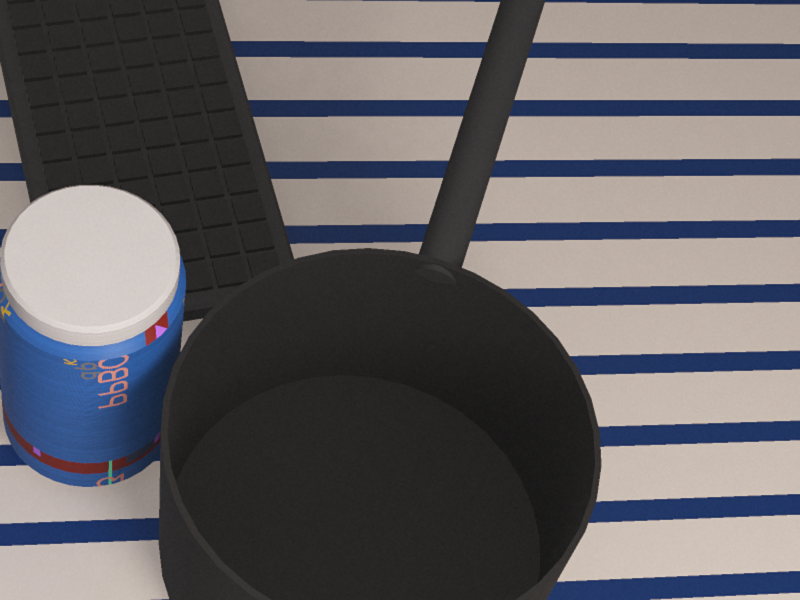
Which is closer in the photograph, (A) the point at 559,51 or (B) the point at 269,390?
(B) the point at 269,390

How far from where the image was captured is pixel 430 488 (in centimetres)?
98.4

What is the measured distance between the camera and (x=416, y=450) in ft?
3.263

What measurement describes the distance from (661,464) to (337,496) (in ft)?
0.571

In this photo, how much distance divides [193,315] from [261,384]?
57 mm

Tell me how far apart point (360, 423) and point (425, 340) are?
5.9cm

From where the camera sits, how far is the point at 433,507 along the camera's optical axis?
97.9 cm

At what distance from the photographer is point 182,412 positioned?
918mm

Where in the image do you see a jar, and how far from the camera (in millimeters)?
[88,332], 840 millimeters

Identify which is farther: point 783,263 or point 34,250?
point 783,263

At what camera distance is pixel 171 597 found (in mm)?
927

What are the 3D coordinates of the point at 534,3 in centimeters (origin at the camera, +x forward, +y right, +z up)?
(98.6, 6.9, 15.1)

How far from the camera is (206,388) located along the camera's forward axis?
94.2 centimetres

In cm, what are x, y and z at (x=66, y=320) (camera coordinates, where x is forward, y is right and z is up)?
(83.9, -14.5, -0.9)

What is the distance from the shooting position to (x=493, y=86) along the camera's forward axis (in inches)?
37.94

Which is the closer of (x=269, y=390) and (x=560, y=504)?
(x=560, y=504)

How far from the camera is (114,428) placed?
911 millimetres
